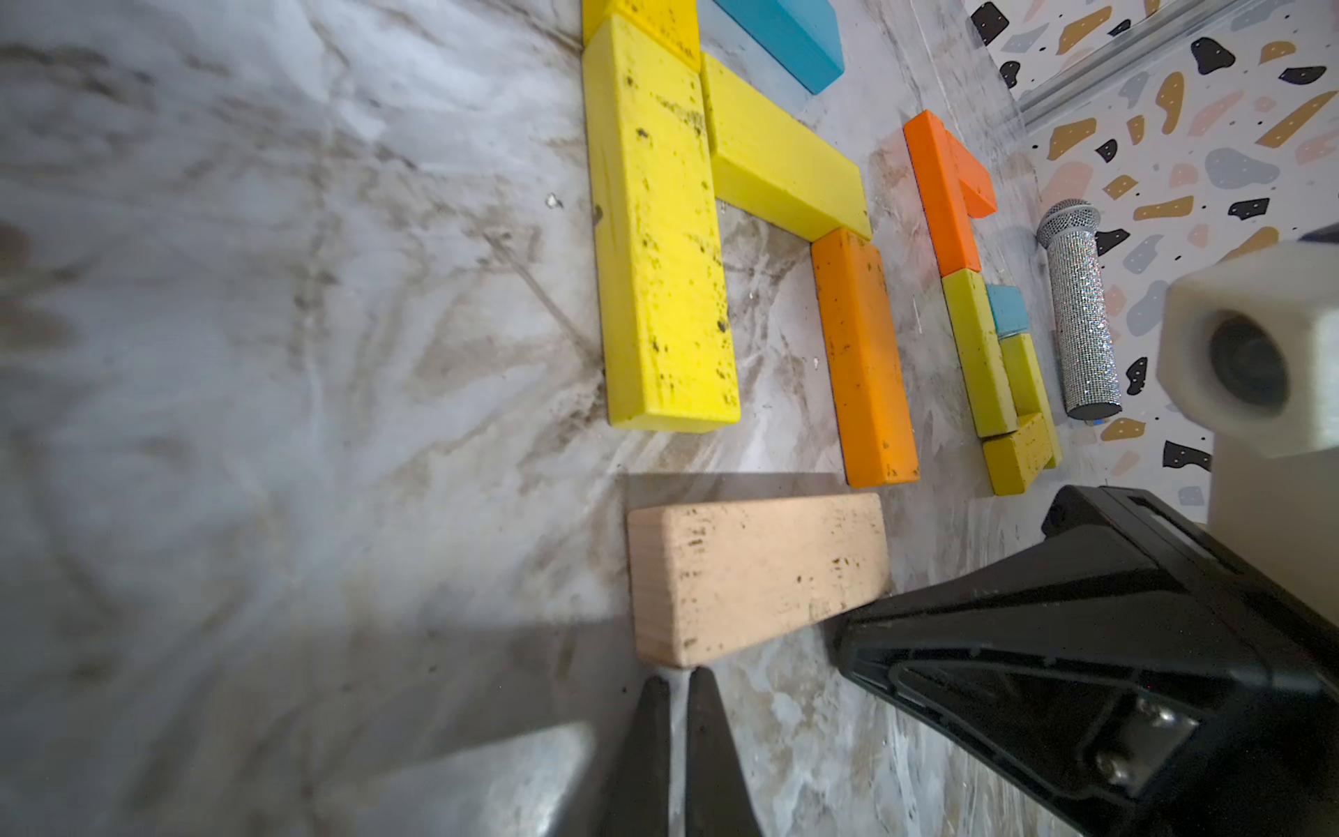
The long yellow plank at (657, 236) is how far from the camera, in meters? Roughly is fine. 0.10 m.
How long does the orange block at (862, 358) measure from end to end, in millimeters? 86 mm.
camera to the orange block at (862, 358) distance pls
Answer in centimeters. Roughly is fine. 16 cm.
